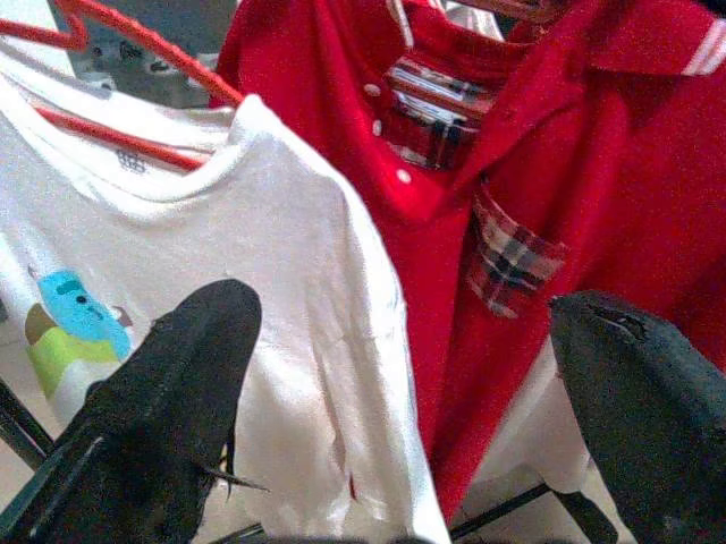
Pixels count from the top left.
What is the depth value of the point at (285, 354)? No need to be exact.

31 centimeters

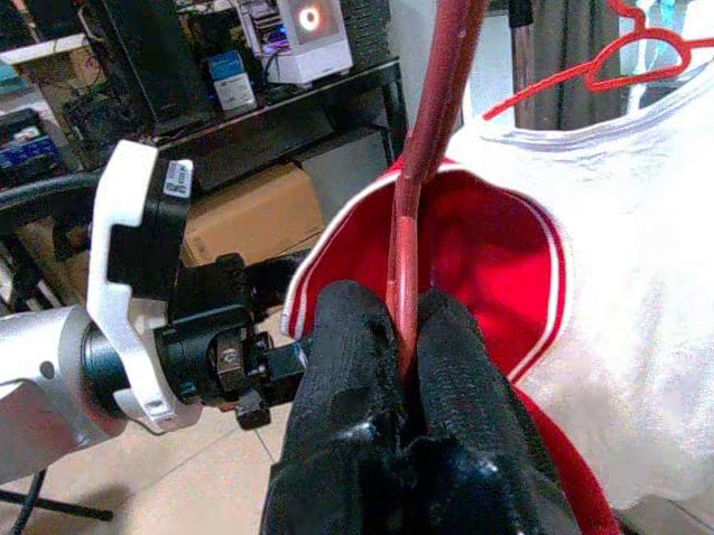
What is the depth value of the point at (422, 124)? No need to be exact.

8 centimeters

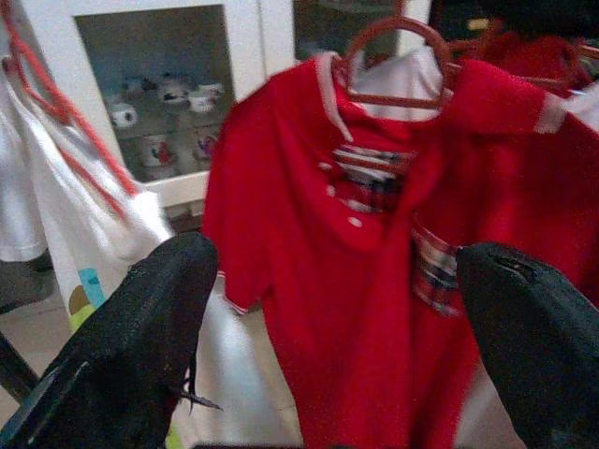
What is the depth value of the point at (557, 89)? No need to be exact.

33 centimeters

